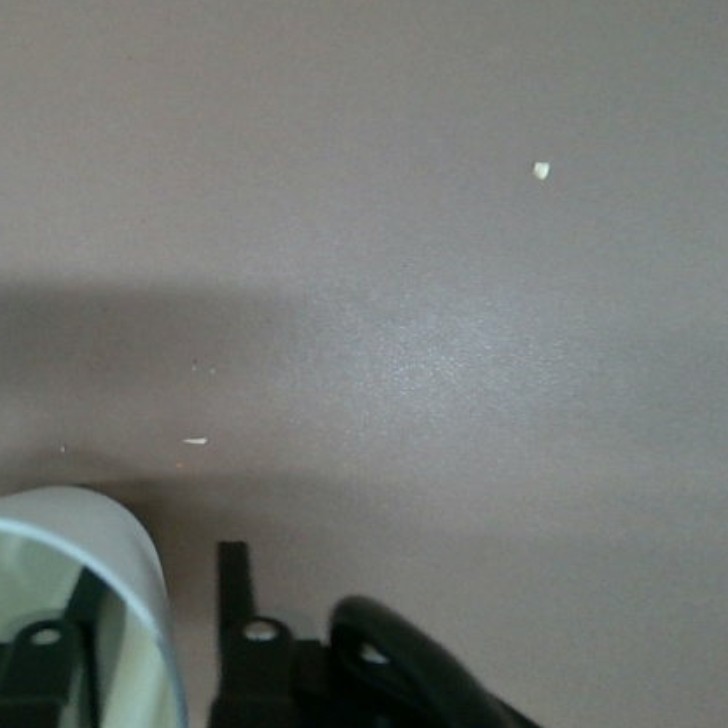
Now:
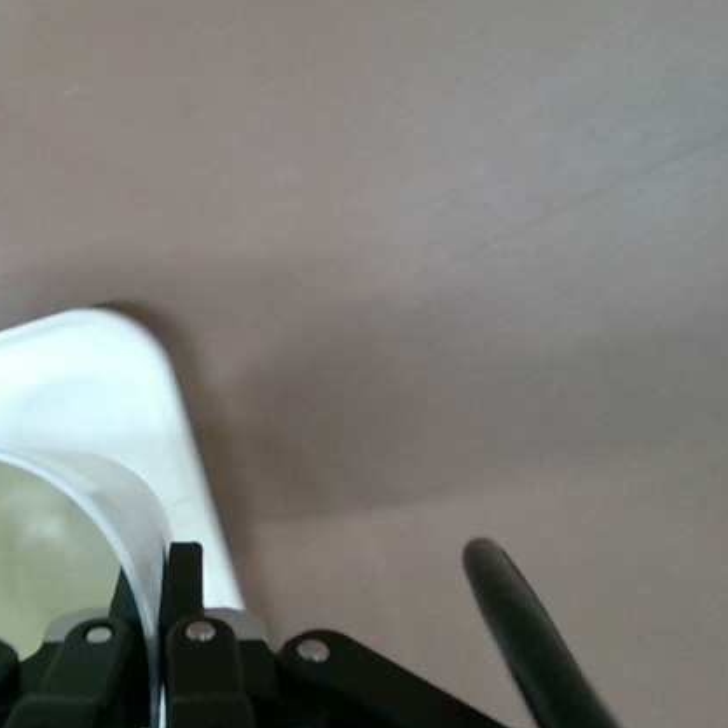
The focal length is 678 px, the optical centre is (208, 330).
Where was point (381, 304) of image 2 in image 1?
out of view
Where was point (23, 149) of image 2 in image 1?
out of view
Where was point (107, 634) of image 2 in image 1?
on the gripper
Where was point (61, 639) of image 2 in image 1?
on the gripper
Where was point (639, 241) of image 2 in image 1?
out of view
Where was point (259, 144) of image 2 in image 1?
out of view
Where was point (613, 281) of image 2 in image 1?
out of view
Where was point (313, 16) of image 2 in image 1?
out of view
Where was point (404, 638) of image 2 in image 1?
out of view
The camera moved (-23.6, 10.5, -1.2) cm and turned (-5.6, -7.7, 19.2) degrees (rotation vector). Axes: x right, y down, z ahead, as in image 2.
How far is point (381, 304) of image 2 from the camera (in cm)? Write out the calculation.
Match in image 1: out of view, so can't triangulate
Depth by eye ~ 25.0 cm
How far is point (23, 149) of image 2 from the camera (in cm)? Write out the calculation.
Match in image 1: out of view, so can't triangulate
Depth by eye ~ 26.5 cm
